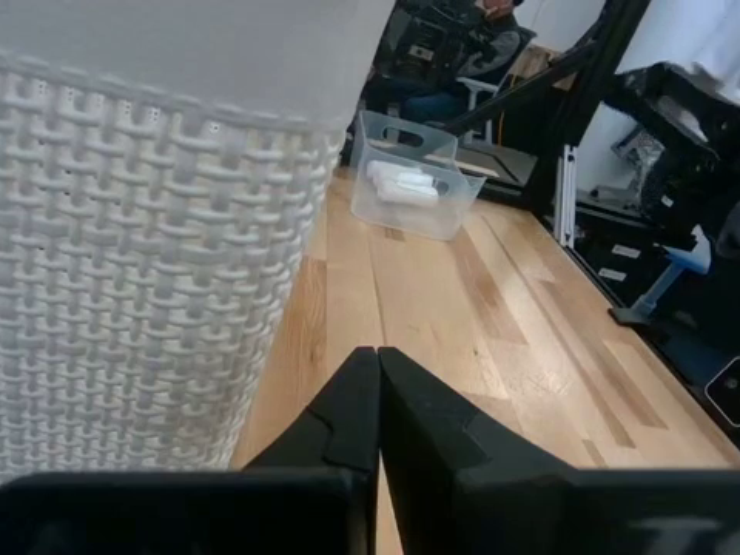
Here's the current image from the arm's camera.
**In three-dimensional space, how far apart are the point at (x=100, y=30) and the point at (x=410, y=346)?
(A) 34 cm (B) 73 cm**
(A) 34 cm

**How far into the scene is the point at (x=191, y=71), counting from the camera?
(A) 12 cm (B) 7 cm**
(B) 7 cm

**Measure how far the point at (x=185, y=210) and the point at (x=287, y=433) are from each other.
(A) 2 cm (B) 1 cm (C) 4 cm**
(C) 4 cm

**From the point at (x=571, y=358), how far is the point at (x=67, y=523)?
(A) 100 cm (B) 46 cm**
(B) 46 cm

**how far past the point at (x=67, y=523) is the point at (x=287, y=433), depth-wise
No need to be exact.**
3 cm

**which one is more distant the point at (x=410, y=346) or the point at (x=185, y=210)
(A) the point at (x=185, y=210) (B) the point at (x=410, y=346)**
(B) the point at (x=410, y=346)

**Please tell me the depth of the point at (x=100, y=30) as seen from the camera.
(A) 11 cm (B) 20 cm (C) 35 cm (D) 6 cm**
(D) 6 cm

**So how far away from us is the point at (x=571, y=358) in this picture?
(A) 21 cm (B) 44 cm**
(B) 44 cm

